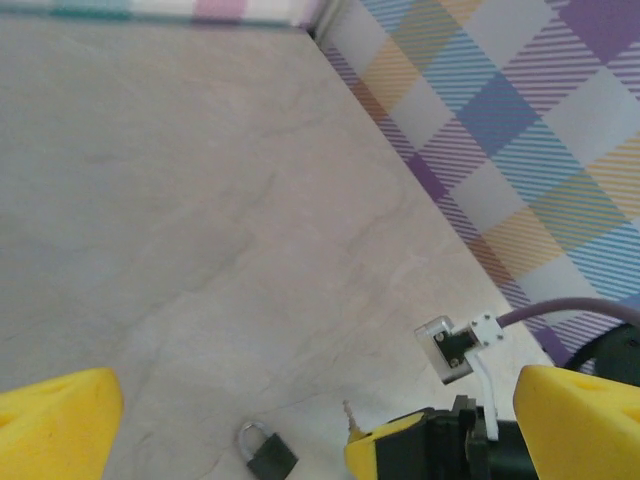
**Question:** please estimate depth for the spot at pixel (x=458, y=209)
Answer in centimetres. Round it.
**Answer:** about 66 centimetres

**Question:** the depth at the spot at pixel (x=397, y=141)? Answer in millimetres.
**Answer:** about 701 millimetres

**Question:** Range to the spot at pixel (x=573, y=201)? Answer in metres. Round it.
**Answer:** about 0.54 metres

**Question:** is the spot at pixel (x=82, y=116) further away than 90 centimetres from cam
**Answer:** no

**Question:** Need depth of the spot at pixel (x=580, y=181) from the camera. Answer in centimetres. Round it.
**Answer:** about 52 centimetres

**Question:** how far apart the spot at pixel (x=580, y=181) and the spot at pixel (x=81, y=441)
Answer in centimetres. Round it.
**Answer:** about 61 centimetres

